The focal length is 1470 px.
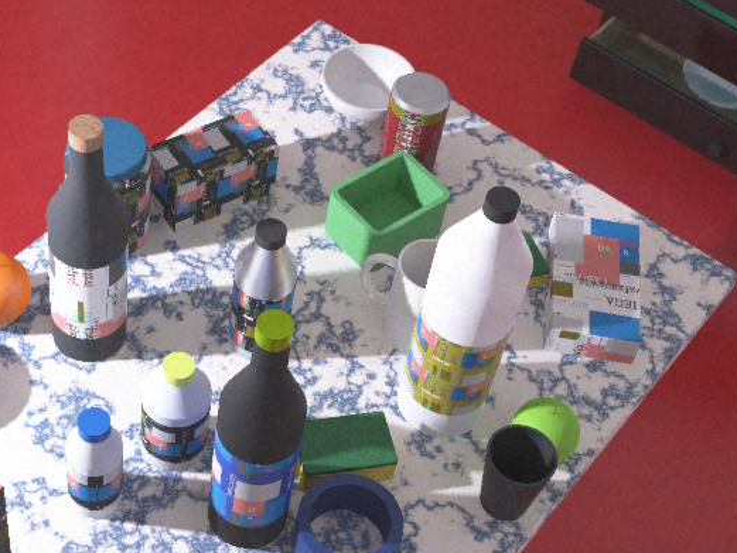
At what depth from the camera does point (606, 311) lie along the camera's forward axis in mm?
1559

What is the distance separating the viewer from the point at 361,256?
62.55 inches

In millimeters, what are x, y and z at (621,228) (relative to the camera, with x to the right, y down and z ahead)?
(280, -53, 1638)

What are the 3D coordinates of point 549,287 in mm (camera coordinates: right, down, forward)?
(195, 12, 1591)

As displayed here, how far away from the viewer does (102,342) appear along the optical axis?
1.45 m

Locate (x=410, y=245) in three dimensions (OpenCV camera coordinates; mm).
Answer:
(43, -32, 1489)

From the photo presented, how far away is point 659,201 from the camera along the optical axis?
2.67 meters

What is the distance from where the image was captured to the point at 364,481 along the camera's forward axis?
1.38 meters

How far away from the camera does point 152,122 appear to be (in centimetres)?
262.4

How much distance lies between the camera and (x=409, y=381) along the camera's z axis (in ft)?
4.74

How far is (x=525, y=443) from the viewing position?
140.9 centimetres

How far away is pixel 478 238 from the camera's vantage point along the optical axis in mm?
1281
